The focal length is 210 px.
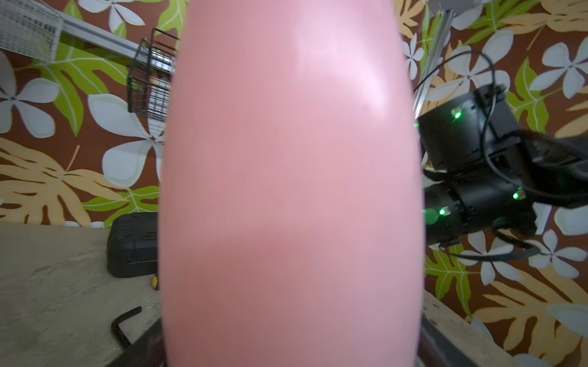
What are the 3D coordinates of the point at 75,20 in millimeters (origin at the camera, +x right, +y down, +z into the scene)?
(-404, -283, 382)

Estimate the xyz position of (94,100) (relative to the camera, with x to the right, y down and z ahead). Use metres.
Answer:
(-0.432, -0.166, 0.446)

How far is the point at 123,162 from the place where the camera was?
1.638 feet

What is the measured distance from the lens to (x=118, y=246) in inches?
14.00

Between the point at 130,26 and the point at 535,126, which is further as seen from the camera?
the point at 535,126

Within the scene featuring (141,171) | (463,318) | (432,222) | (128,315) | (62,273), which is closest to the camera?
(432,222)

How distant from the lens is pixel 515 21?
62.0 centimetres

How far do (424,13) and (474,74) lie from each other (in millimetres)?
280

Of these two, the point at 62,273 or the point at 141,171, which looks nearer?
the point at 62,273

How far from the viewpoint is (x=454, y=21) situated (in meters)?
0.78

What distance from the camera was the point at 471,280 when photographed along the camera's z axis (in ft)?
2.09

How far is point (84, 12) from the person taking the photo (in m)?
0.40

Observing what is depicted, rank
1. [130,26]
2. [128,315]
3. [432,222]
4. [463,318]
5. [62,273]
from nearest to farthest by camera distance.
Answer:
[432,222], [128,315], [62,273], [130,26], [463,318]

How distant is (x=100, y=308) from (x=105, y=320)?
2.6 cm

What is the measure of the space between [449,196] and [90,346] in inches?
18.00

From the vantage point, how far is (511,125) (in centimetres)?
18.6

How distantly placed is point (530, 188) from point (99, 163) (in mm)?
730

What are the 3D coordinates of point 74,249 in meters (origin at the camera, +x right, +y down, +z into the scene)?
(-0.425, 0.124, 0.399)

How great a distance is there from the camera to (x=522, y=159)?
0.19 meters

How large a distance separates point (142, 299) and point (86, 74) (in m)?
0.44

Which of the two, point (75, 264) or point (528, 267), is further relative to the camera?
point (528, 267)

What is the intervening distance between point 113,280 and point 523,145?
1.927 feet

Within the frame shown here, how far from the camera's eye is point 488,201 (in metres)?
0.19
